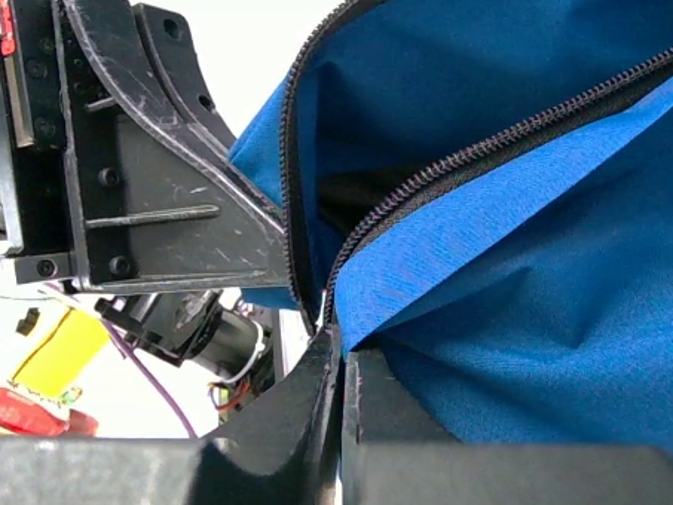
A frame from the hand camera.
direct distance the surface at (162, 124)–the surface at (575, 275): 14 cm
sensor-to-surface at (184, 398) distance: 66 cm
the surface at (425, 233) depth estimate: 14 cm
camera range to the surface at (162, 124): 19 cm
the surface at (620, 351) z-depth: 15 cm
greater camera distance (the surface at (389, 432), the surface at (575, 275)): the surface at (575, 275)
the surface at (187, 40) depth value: 23 cm
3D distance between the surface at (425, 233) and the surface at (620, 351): 6 cm
